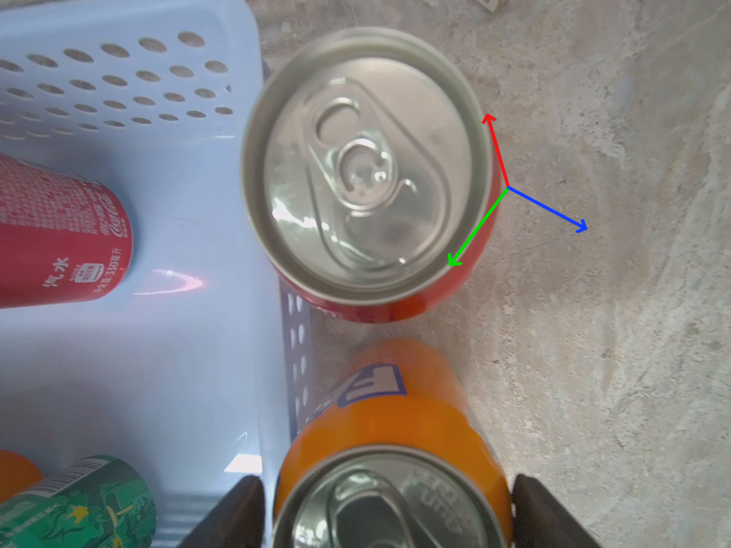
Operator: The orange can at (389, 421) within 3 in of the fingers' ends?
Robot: Yes
